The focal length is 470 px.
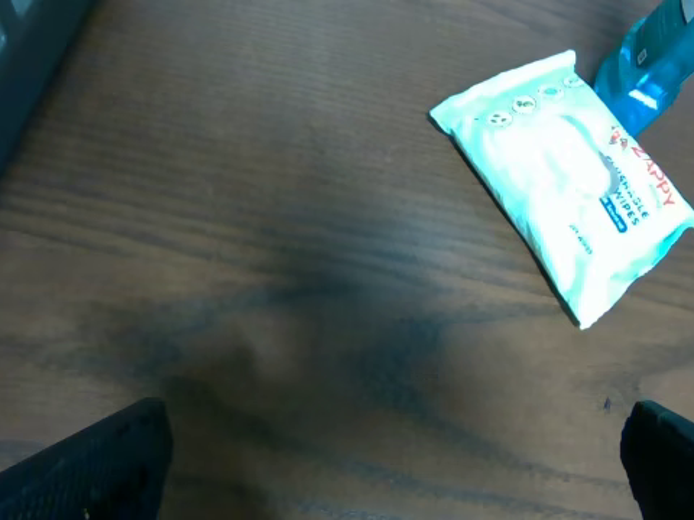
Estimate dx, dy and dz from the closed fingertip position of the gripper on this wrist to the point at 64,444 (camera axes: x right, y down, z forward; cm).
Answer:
(-5.2, -0.5, -1.8)

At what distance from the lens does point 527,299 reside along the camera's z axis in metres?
0.209

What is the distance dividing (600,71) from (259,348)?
0.799 feet

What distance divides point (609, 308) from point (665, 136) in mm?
136

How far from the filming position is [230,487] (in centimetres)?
16.7

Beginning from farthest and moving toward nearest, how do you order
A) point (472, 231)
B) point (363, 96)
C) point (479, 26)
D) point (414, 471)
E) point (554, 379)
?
point (479, 26) → point (363, 96) → point (472, 231) → point (554, 379) → point (414, 471)

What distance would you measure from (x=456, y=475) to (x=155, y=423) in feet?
0.410

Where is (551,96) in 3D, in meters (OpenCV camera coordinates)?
(0.098, -0.078, 0.215)

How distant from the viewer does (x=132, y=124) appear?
0.709 ft

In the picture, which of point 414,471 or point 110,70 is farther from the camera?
point 110,70

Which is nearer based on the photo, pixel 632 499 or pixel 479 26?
pixel 632 499

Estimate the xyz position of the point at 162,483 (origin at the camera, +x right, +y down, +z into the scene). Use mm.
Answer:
(-37, 45, 98)

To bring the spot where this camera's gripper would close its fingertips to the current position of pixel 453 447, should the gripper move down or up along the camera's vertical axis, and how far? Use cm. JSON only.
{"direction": "down", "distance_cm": 4.0}

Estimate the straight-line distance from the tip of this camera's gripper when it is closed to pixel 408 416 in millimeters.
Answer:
94

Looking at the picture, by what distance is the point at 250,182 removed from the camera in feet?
0.699

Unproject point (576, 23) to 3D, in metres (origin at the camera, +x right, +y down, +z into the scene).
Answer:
(0.149, -0.154, 0.290)

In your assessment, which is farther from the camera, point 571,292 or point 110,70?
point 110,70

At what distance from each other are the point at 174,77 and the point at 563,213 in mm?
190

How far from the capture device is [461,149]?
0.226 metres

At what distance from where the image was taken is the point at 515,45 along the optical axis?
0.273 meters

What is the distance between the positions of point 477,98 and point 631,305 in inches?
4.99

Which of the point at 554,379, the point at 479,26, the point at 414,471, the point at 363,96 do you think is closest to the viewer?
the point at 414,471

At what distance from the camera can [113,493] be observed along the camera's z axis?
84 millimetres

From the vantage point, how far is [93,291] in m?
0.187

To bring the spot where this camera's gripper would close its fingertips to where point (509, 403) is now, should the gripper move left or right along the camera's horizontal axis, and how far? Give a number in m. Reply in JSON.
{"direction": "right", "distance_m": 0.059}

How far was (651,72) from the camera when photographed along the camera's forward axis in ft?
0.727

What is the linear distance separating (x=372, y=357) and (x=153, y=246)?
0.323 ft
